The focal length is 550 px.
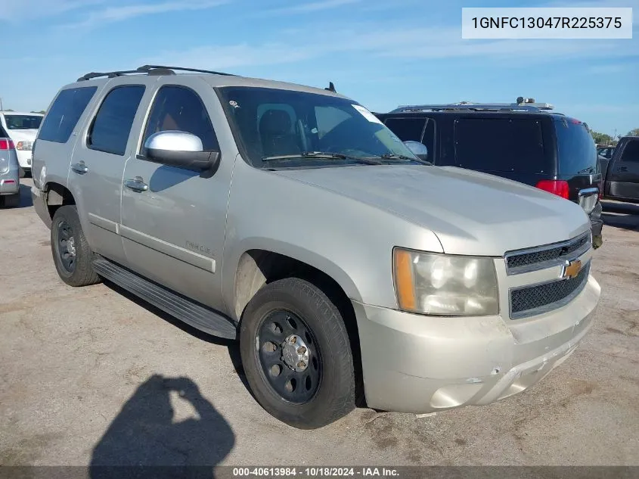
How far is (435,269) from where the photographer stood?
2465 mm

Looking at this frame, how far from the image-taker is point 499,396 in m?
2.66

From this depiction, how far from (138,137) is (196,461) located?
94.0 inches

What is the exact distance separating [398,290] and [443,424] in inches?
44.1

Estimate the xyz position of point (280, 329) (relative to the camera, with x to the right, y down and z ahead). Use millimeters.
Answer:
(-214, 498, 3064)

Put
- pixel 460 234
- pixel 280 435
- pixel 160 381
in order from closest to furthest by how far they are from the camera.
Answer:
1. pixel 460 234
2. pixel 280 435
3. pixel 160 381

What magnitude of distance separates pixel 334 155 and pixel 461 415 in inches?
70.0

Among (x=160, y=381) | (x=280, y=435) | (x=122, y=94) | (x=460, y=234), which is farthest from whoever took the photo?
(x=122, y=94)

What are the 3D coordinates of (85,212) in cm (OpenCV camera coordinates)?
(-197, -23, 466)

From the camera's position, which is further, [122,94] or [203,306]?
[122,94]

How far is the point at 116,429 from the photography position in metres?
2.97

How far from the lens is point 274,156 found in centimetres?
337

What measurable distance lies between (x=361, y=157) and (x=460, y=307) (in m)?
1.58

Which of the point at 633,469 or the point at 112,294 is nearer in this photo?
the point at 633,469

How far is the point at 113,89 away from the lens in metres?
4.62

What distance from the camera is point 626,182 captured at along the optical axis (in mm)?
11477

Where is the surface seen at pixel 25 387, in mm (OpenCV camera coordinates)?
(-1801, 903, 3389)

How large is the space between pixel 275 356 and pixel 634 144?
36.5 ft

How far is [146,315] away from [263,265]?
1881 millimetres

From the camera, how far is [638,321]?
494 centimetres

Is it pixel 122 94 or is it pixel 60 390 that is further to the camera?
pixel 122 94

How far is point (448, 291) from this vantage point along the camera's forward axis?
2.48 meters

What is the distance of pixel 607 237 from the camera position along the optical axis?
945cm
